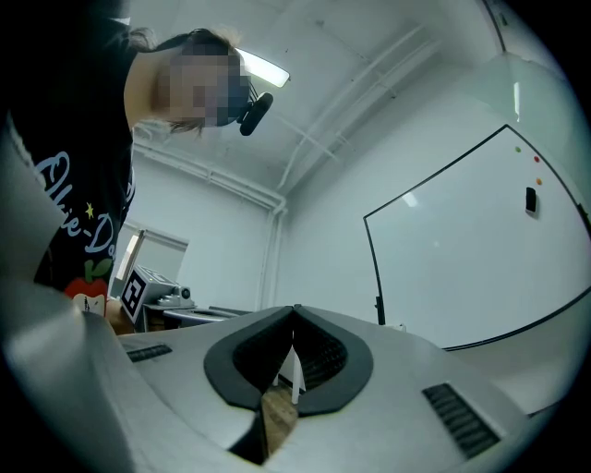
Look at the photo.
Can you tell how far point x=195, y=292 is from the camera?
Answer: Approximately 1.4 metres.
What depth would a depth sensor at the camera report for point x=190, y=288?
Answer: Maybe 1.4 metres.
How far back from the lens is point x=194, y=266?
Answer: About 1.5 metres from the camera.
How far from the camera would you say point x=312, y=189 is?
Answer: Estimated at 2.3 metres.
